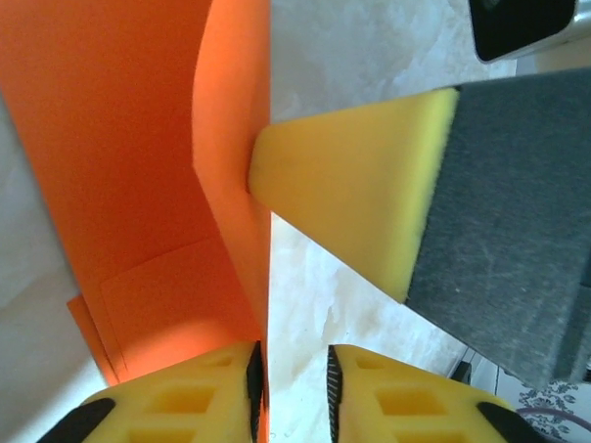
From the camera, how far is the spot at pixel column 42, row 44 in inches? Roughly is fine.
3
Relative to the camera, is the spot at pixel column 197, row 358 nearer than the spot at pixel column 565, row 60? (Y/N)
Y
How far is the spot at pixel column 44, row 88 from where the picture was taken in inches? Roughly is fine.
3
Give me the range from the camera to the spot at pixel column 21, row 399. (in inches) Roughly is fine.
3
